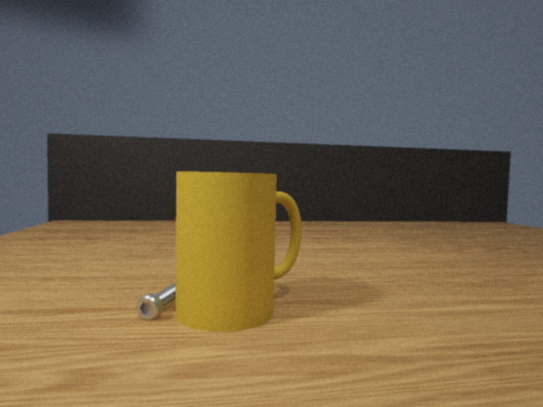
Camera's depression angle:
4 deg
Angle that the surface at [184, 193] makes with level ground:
90 deg
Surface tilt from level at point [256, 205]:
90 deg
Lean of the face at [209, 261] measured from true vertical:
0 deg
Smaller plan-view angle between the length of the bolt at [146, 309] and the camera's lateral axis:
79 deg
